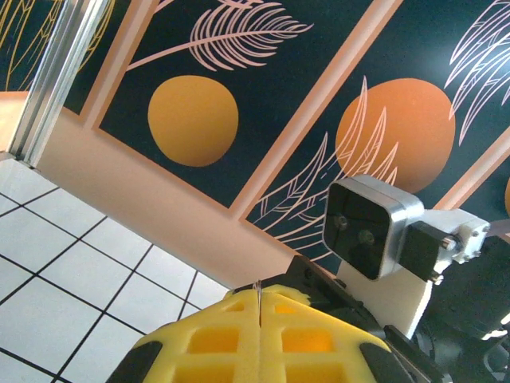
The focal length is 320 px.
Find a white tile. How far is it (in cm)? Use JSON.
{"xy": [45, 322], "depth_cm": 36.7}
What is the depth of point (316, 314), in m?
0.076
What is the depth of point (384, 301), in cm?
16.8
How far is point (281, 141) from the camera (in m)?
0.623
